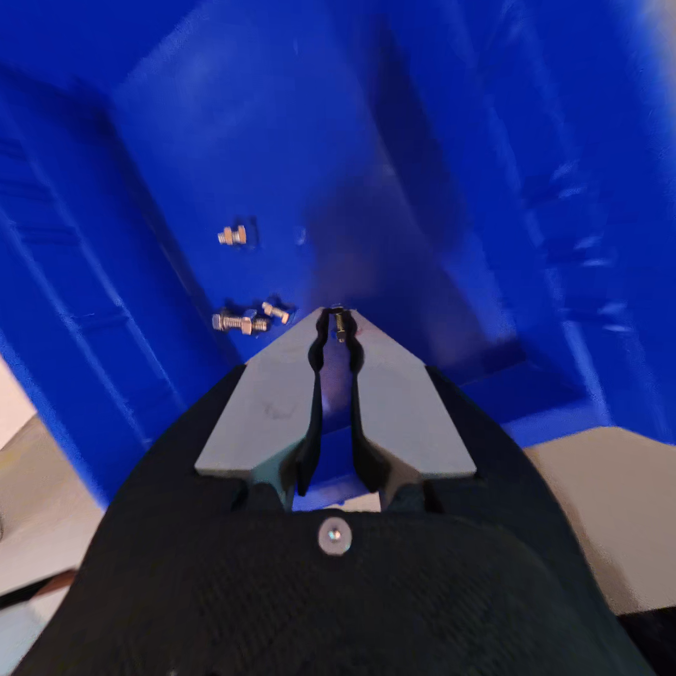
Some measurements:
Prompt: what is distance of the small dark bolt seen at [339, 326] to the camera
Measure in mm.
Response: 140 millimeters.

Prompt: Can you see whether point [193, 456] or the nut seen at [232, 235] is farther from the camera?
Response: The nut seen at [232, 235].

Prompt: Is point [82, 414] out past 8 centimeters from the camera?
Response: Yes.

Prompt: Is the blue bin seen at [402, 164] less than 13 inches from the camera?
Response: Yes.

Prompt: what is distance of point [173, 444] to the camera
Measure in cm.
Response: 6.9 centimeters.

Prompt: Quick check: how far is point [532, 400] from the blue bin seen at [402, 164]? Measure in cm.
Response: 14.3 centimeters.

